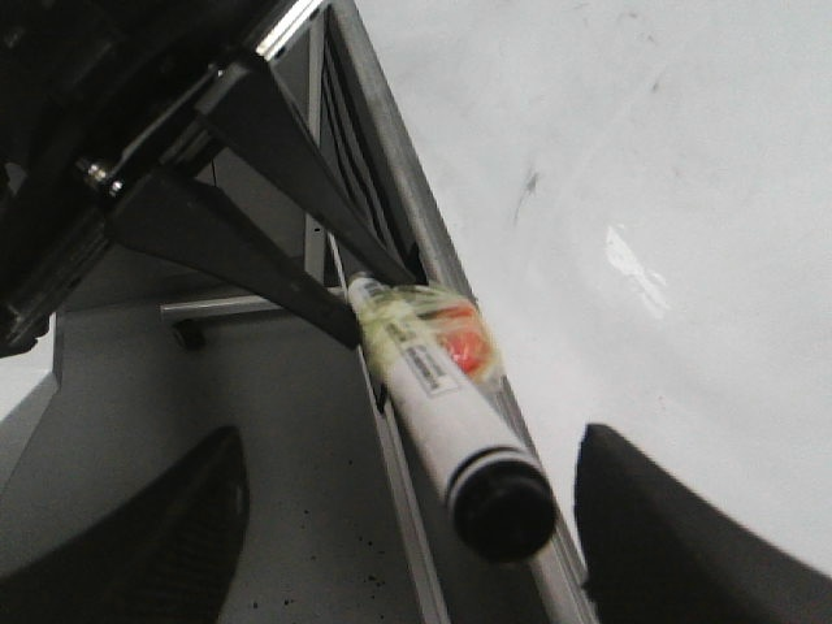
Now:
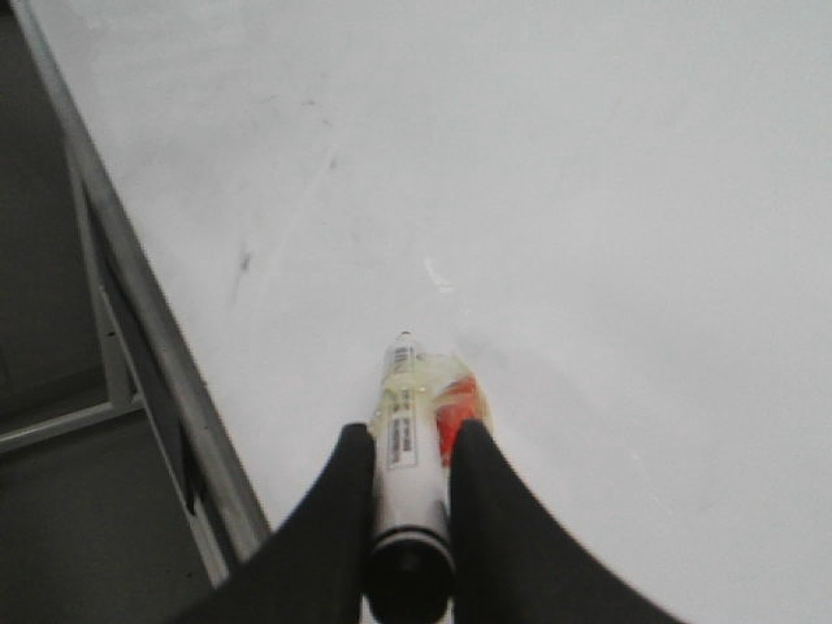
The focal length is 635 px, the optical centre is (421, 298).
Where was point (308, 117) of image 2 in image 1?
[628, 29]
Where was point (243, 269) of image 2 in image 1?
[529, 190]
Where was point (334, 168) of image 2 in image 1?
[657, 90]
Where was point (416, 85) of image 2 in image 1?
[784, 1]
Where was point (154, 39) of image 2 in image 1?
out of view
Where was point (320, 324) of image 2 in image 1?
[618, 264]
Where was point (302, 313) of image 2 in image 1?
[595, 249]
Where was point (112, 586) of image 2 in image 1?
[283, 454]
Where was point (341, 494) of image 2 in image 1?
on the gripper
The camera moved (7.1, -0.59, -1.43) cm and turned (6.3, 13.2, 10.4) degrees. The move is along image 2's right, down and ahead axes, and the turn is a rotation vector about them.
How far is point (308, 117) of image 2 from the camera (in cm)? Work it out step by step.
In image 1: (628, 29)
Lens distortion: small
Corrected for the turn = (628, 29) rotated by (-6.3, -13.2, -10.4) degrees = (429, 99)
Parallax in x = 429 - 308 = 121 px
Pixels from centre = 429 - 421 = 8 px
Depth = (focal length × move right - pixels from centre × move ahead) / parallax = (635 × 7.1 - 8 × (-1.43)) / 121 = (4508.5 - (-11.44)) / 121 = 4519.94 / 121 = 37.4 cm
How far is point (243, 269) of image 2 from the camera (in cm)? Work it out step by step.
In image 1: (529, 190)
Lens distortion: small
Corrected for the turn = (529, 190) rotated by (-6.3, -13.2, -10.4) degrees = (367, 257)
Parallax in x = 367 - 243 = 124 px
Pixels from centre = 367 - 421 = -54 px
Depth = (focal length × move right - pixels from centre × move ahead) / parallax = (635 × 7.1 - (-54) × (-1.43)) / 124 = (4508.5 - 77.22) / 124 = 4431.28 / 124 = 35.7 cm
